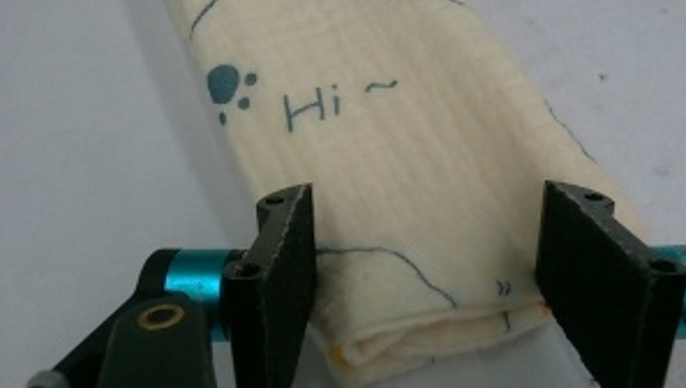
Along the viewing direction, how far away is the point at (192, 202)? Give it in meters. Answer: Approximately 0.127 m
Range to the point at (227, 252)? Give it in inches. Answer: Approximately 3.2 in
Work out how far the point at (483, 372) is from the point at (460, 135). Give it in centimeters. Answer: Approximately 5.0 cm
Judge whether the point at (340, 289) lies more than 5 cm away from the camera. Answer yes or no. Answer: Yes
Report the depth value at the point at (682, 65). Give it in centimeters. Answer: Approximately 13.6 cm
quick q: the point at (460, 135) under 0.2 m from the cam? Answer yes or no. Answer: Yes
